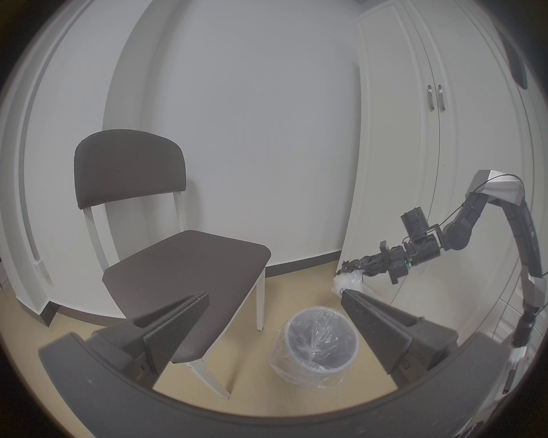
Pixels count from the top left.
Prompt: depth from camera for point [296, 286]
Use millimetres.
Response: Approx. 890 millimetres.

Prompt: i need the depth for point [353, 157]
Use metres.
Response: Approx. 0.924 metres.

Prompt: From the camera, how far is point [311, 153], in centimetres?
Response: Approx. 80.5 centimetres.

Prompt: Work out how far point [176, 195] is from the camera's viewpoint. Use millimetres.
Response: Approx. 513 millimetres.

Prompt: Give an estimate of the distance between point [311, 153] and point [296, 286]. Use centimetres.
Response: Approx. 81.6 centimetres.

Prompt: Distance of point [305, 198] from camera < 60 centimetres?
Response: No.

